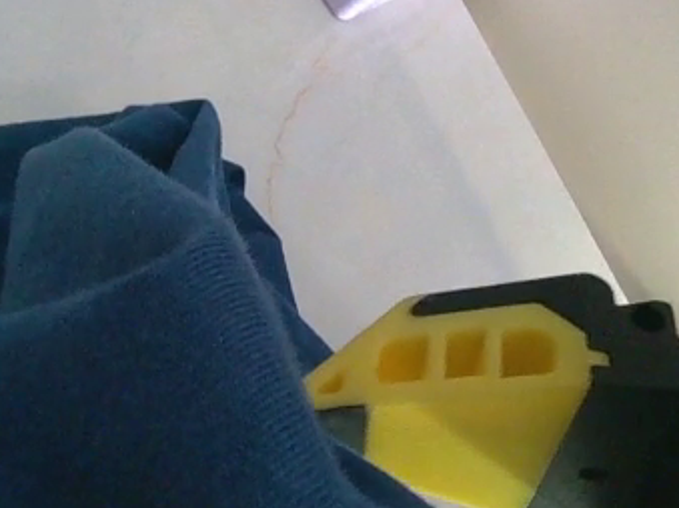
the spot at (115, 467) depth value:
7.2 centimeters.
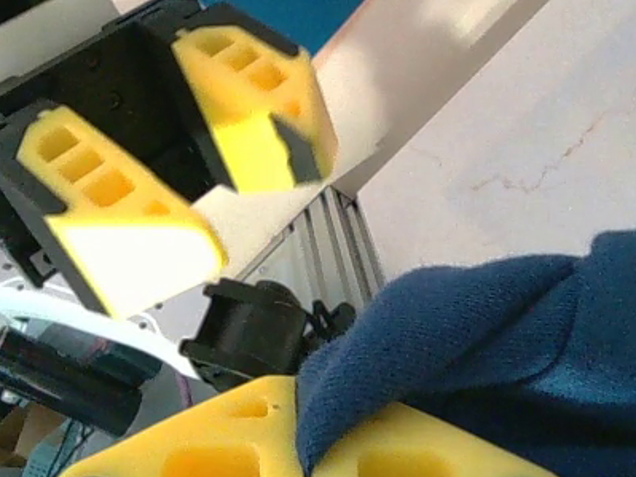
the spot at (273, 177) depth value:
18.8 centimeters.
